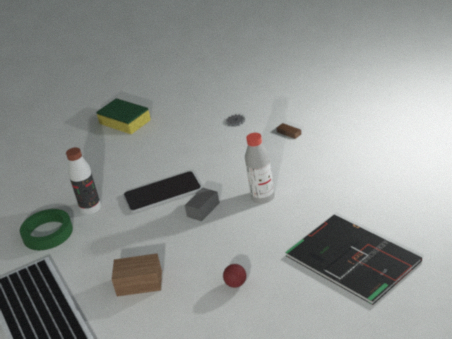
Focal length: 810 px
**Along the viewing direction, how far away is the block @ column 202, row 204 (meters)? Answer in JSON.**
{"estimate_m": 1.61}

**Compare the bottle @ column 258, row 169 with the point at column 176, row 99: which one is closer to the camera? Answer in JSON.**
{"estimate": "bottle @ column 258, row 169"}

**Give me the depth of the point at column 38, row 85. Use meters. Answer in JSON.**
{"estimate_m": 2.21}

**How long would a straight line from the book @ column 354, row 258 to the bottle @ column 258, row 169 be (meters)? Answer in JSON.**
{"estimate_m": 0.27}

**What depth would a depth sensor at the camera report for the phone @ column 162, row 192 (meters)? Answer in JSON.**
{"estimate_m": 1.71}

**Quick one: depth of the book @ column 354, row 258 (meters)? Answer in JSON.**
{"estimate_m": 1.45}

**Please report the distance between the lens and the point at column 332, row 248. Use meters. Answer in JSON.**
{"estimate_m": 1.48}

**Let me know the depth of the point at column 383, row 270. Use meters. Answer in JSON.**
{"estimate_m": 1.41}

